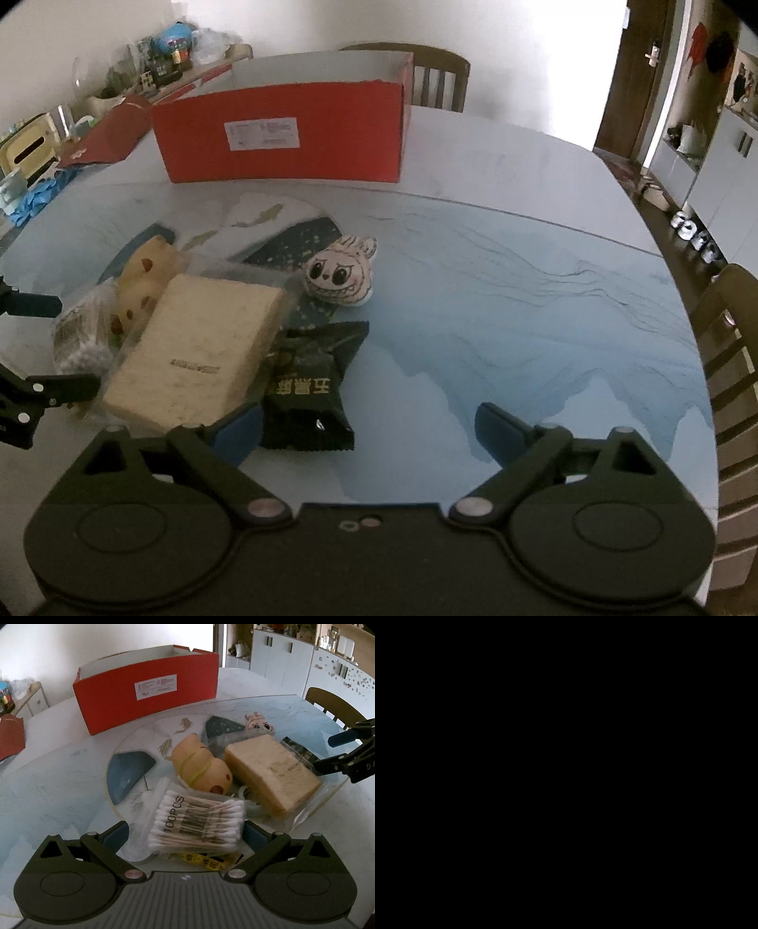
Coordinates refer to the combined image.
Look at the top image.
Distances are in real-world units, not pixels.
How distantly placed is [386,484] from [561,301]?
181mm

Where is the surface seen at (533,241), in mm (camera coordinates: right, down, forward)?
(140, -70, 277)

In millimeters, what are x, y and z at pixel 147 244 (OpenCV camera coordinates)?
(-160, -55, 208)

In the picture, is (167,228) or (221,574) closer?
(221,574)

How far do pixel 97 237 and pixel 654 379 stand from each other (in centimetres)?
54.9

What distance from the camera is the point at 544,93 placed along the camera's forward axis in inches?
34.61

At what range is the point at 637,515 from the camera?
0.139 ft

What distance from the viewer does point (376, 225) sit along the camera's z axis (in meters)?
0.287

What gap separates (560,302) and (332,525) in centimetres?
23.8

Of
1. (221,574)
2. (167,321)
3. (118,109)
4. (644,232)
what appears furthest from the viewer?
(118,109)

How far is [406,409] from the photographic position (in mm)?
188

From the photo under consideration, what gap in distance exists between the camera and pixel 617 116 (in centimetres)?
185.7

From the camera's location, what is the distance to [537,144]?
41.3cm

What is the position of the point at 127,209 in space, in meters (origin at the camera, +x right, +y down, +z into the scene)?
(-0.297, -0.135, 0.333)

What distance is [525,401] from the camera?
188 millimetres

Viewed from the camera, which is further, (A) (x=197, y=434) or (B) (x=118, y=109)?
(B) (x=118, y=109)

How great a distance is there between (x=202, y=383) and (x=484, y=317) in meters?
0.176

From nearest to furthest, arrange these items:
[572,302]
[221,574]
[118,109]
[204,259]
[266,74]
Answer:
1. [221,574]
2. [572,302]
3. [204,259]
4. [266,74]
5. [118,109]

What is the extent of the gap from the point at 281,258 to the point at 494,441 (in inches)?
8.31

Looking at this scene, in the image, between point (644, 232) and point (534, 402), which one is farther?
point (644, 232)

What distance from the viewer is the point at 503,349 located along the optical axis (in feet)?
0.687

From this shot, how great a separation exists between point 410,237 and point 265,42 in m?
1.199

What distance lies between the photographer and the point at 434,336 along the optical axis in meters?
0.217
